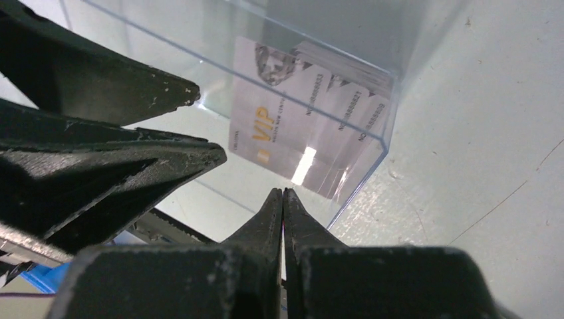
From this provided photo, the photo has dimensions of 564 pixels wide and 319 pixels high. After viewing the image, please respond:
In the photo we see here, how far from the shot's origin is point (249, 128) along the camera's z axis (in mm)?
187

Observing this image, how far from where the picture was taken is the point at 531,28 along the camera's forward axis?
121 mm

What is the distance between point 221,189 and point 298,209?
0.202 m

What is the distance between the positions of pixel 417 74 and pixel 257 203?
19.0cm

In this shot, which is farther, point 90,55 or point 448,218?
point 448,218

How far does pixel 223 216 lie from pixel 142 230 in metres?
0.216

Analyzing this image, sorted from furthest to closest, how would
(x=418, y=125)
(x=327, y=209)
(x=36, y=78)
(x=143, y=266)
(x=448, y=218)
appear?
(x=327, y=209)
(x=448, y=218)
(x=418, y=125)
(x=36, y=78)
(x=143, y=266)

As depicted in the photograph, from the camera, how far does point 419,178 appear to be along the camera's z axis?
0.192m

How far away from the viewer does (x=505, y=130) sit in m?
0.150

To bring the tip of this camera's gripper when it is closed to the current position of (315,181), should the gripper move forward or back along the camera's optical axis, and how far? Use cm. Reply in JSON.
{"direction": "forward", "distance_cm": 4.4}

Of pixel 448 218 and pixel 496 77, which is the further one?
pixel 448 218

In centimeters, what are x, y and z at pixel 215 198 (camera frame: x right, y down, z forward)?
(-7.6, 4.1, 31.6)

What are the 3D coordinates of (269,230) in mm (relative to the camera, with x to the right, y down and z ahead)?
(-5, 22, 89)

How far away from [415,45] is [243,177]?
18.1 centimetres

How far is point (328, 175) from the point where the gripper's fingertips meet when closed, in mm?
46

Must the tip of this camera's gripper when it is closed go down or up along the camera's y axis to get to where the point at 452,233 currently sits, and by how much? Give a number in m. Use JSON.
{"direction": "down", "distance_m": 0.037}

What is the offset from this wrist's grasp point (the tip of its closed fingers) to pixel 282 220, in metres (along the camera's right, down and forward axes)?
(0.000, 0.005, -0.043)

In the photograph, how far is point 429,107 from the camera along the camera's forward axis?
159 millimetres

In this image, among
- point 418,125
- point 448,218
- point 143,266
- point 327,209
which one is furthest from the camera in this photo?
point 327,209

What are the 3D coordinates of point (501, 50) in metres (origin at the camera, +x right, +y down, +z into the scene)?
(0.100, -0.051, 0.129)

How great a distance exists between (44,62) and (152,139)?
6.5 centimetres

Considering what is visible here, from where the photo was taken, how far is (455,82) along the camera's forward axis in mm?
146

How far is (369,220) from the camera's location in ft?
0.779

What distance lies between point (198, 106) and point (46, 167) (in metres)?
0.145

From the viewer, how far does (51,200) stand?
11.1cm

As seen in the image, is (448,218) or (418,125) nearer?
(418,125)

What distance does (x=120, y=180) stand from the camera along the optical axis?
11.9 cm
